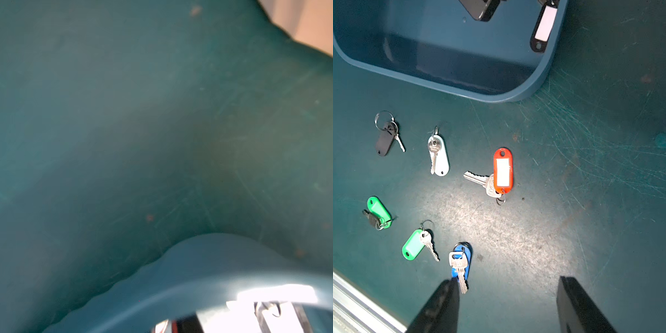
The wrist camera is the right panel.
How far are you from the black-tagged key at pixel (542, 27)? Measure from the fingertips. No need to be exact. 23 centimetres
